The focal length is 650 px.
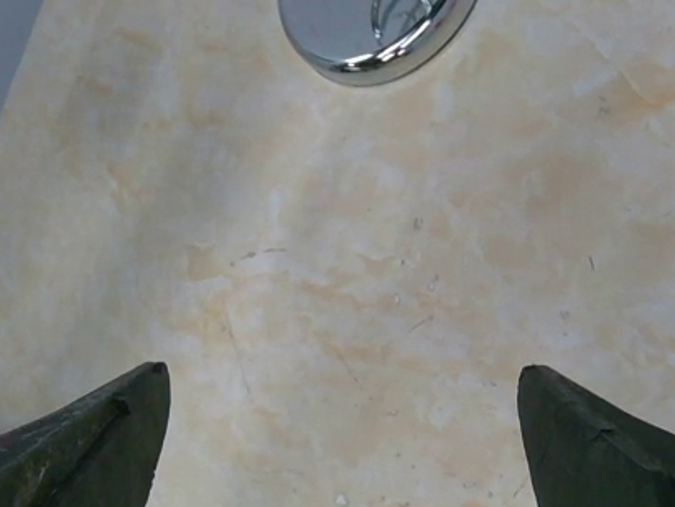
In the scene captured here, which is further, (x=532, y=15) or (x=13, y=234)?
(x=13, y=234)

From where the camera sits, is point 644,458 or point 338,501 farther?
point 338,501

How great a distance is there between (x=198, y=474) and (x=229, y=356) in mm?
89

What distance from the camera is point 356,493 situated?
0.389 m

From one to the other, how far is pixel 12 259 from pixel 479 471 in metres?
0.480

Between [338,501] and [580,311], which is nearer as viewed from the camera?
[580,311]

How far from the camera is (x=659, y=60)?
1.098 feet

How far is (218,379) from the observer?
1.508 feet

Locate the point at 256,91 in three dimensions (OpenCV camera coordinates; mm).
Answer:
(-59, -118, 480)

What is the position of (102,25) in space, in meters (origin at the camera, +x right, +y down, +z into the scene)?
(-0.209, -0.202, 0.589)

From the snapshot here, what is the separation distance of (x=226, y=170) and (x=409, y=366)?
8.12 inches

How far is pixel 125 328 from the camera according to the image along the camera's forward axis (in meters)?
0.518

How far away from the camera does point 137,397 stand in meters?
0.127

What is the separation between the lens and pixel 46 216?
1.948 feet

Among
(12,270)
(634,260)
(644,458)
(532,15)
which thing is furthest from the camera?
(12,270)

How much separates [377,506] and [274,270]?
170 mm

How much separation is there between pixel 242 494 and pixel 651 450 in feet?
1.263

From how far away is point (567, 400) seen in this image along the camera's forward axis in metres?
0.115

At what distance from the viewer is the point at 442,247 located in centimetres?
38.4

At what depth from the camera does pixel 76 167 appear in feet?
1.904

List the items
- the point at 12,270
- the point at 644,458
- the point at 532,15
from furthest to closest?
1. the point at 12,270
2. the point at 532,15
3. the point at 644,458

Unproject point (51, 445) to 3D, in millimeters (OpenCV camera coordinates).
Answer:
(-42, 28, 94)

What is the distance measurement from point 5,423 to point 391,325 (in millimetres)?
401
